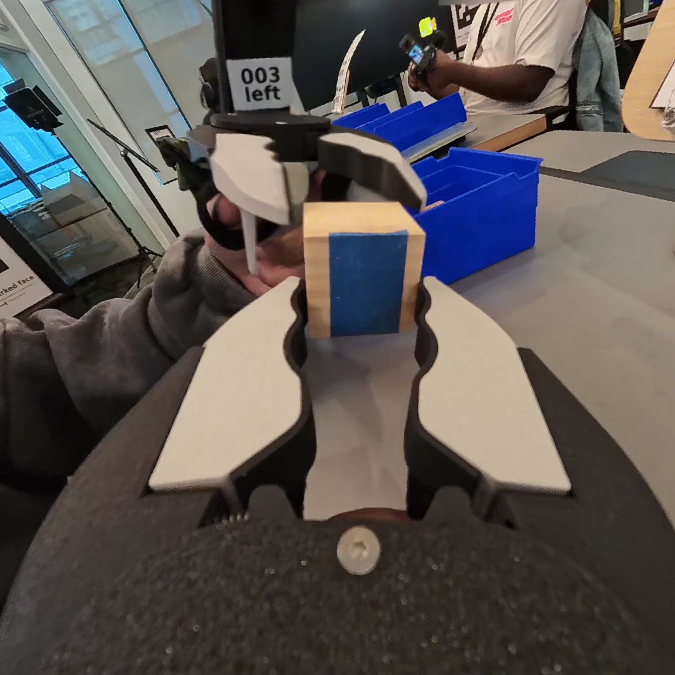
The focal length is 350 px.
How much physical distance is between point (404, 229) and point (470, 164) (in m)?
0.459

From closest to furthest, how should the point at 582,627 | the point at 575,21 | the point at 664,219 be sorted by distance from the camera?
1. the point at 582,627
2. the point at 664,219
3. the point at 575,21

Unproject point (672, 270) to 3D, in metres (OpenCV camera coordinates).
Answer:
(0.307, -0.063, 0.292)

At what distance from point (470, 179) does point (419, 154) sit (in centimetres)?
32.5

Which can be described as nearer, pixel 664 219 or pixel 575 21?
pixel 664 219

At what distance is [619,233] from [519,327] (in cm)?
18.7

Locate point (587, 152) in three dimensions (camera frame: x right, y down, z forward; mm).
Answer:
(439, -324, 551)

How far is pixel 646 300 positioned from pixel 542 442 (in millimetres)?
313

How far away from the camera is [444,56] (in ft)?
3.013

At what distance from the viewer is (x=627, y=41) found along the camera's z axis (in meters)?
1.075

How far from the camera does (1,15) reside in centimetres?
344.7

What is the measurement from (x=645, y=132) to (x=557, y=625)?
37.9 cm

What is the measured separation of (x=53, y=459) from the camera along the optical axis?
38.2 centimetres

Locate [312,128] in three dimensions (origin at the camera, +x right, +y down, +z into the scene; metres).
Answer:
(-0.013, -0.123, 0.195)

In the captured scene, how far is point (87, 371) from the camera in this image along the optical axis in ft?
1.203

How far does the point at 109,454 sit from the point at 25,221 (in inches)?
210.32

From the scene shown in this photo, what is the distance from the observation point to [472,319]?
99 millimetres

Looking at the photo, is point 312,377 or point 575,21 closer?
point 312,377

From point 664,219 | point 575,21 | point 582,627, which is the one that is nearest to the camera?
point 582,627

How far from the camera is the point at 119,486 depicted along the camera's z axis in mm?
66

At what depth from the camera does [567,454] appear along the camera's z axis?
0.065 meters

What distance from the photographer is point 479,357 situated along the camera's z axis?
8.7 cm

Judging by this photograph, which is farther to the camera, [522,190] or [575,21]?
[575,21]
